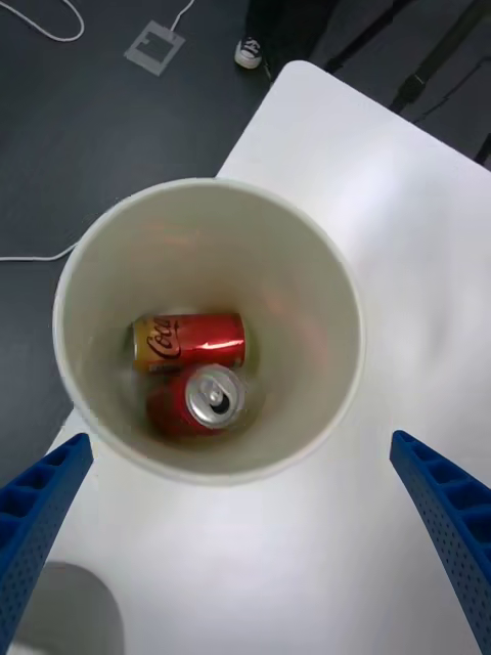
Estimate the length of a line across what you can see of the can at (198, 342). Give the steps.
True span ≈ 12.0 cm
Edges: (134, 344), (246, 341)
Apparent span = sqrt((246 - 134)^2 + (344 - 341)^2) = 112 px
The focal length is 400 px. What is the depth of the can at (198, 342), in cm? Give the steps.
Depth = focal length * true span / apparent span = 400 * 12.0 / 112 = 42.9 cm
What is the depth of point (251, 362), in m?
0.48
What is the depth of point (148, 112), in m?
1.51
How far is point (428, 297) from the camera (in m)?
0.60
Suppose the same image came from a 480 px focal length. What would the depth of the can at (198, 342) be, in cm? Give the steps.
Depth = focal length * true span / apparent span = 480 * 12.0 / 112 = 51.4 cm
